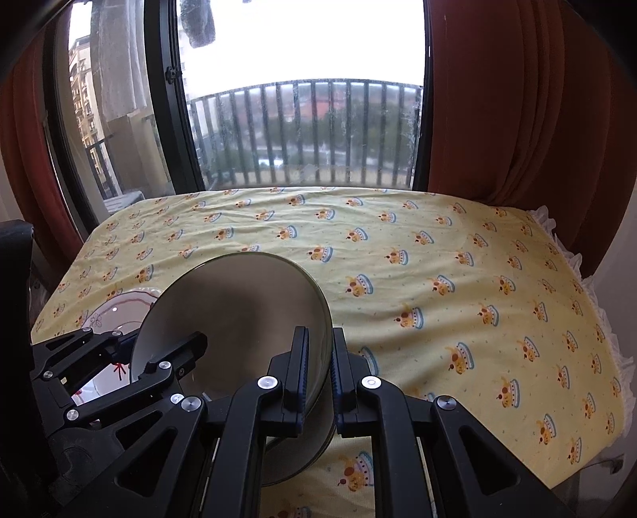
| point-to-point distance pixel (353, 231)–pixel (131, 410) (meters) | 0.382 |
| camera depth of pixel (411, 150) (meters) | 0.593 |
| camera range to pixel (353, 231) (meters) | 0.402 |
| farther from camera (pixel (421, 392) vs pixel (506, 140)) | pixel (506, 140) |
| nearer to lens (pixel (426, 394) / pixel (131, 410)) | pixel (131, 410) |
